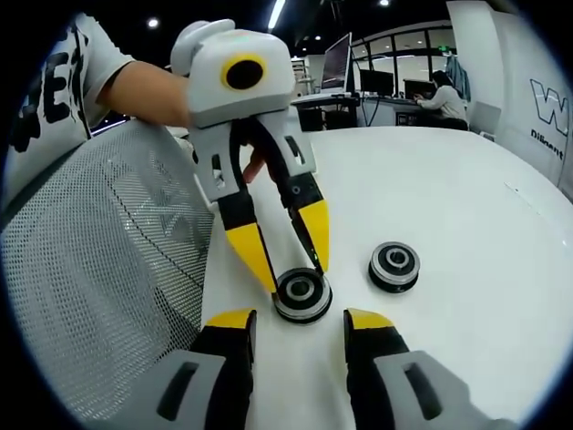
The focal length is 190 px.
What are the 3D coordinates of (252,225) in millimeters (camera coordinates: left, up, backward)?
(21, -6, -118)

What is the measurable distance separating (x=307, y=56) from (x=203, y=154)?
214.34 inches

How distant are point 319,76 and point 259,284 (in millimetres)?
5281

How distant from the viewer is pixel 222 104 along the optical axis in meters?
0.108

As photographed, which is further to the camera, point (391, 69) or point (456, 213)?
point (391, 69)

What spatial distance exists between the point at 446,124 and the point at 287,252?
1.999 m

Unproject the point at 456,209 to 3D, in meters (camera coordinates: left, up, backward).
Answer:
(-0.229, 0.010, -0.185)

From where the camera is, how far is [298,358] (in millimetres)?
101

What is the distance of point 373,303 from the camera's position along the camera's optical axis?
0.123m

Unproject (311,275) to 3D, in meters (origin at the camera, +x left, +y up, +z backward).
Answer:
(-0.018, -0.044, -0.135)

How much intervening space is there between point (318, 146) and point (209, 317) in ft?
1.375

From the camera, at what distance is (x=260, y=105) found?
123 millimetres

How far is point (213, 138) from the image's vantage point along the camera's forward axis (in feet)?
0.417

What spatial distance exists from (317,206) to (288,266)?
2.73 inches

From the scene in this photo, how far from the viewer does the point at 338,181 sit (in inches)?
11.08

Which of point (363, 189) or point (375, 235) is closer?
point (375, 235)

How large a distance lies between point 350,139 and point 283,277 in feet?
1.430

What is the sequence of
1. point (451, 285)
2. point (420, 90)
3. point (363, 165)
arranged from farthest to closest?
point (420, 90)
point (363, 165)
point (451, 285)

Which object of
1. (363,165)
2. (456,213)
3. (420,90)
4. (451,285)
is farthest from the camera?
(420,90)

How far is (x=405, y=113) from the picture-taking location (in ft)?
4.915

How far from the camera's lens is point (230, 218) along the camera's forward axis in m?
0.119

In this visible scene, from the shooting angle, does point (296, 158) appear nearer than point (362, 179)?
Yes

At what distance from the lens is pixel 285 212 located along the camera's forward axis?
23.7 cm
